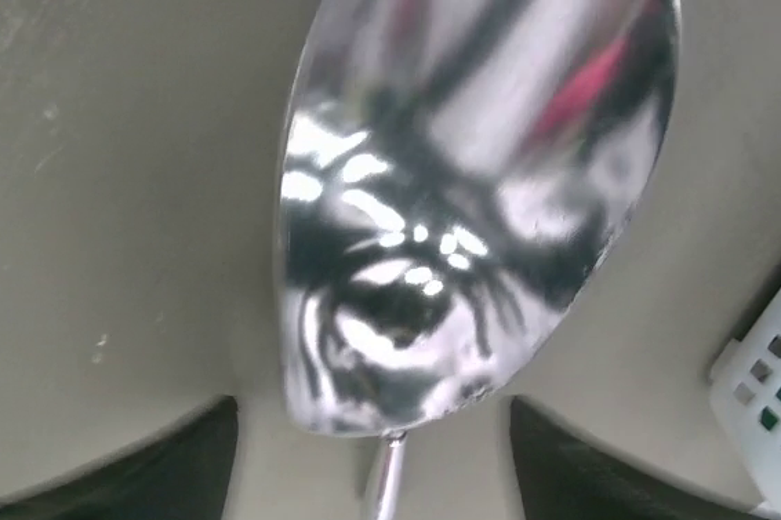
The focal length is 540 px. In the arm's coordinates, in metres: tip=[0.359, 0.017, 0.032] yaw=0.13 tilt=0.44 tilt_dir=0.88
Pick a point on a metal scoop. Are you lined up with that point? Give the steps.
Metal scoop: pixel (475, 138)
Spot straight below the gripper: (355, 372)
Gap right in the image ≈ 0.021 m
Gap up in the image ≈ 0.071 m
Image right, in the arm's axes = (cos(yaw), sin(yaw)) = (cos(0.13), sin(0.13)) = (0.992, 0.130)
Image up, in the arm's axes = (-sin(yaw), cos(yaw)) = (-0.130, 0.992)
Move = gap right × image right + gap up × image up = 0.021 × (0.992, 0.130) + 0.071 × (-0.130, 0.992) = (0.012, 0.073) m
New position = tip + move = (0.359, 0.017) + (0.012, 0.073) = (0.371, 0.090) m
Distance to move = √(0.012² + 0.073²) = 0.074 m
Lined up (within 0.02 m)? 0.074 ≥ 0.02, so no
